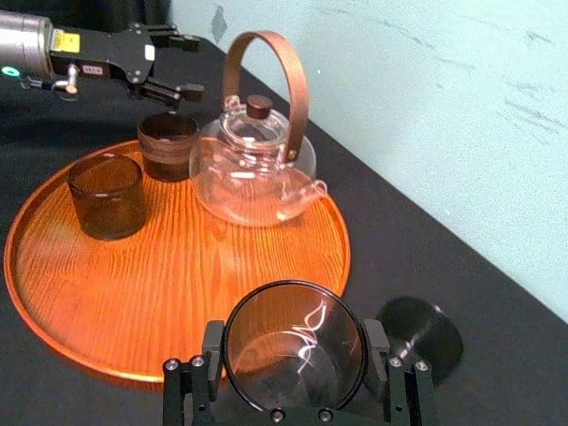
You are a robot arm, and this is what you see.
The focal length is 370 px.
**Question:** Which one's nearer, the surface at (103, 46) or the surface at (130, 405)?
**Answer:** the surface at (130, 405)

**Question:** Let me know the depth of the surface at (364, 72). (Unit: cm)
**Answer:** 52.2 cm

**Question:** From this vantage point, how far off is the surface at (505, 374) (cm)?
**Answer:** 31.6 cm

**Question:** Verify: the surface at (347, 43) has smaller depth from the camera than the surface at (423, 228).
**Answer:** no

**Question:** Please estimate how far the surface at (103, 46) lies from the surface at (143, 389). (Unit: cm)
**Answer:** 33.8 cm

**Question:** How far is the surface at (130, 405) to the surface at (364, 72) (cm)?
**Answer:** 48.2 cm

**Question:** What depth would a depth sensor at the camera report for the surface at (143, 389) (cm)?
**Answer:** 26.4 cm

